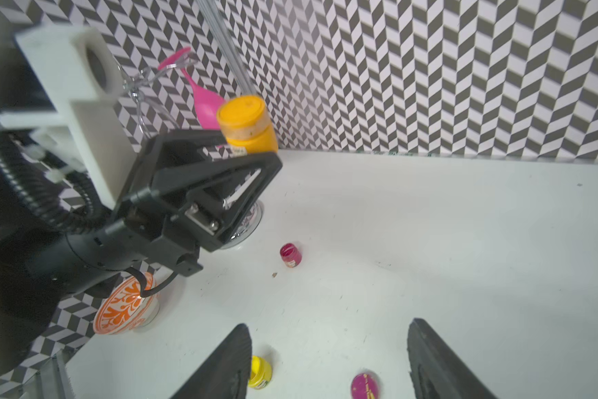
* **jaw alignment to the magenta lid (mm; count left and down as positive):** -53, 217
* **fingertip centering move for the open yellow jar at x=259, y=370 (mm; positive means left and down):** 79, 231
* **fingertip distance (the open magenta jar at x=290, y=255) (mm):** 325
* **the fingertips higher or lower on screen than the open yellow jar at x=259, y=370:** higher
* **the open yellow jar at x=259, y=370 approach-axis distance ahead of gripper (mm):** 116
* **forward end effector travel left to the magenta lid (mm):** 93
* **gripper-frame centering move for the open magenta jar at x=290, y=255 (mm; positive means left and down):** 51, 176
